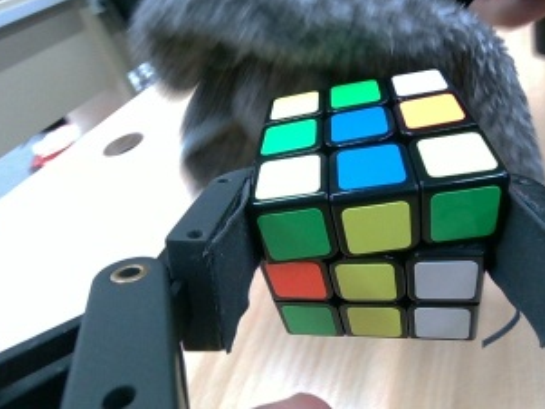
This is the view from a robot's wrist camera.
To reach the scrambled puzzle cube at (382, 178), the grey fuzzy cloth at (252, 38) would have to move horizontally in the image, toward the right.
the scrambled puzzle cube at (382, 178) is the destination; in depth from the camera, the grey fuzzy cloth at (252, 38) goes closer
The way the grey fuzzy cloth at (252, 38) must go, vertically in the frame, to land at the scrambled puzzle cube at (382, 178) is down.
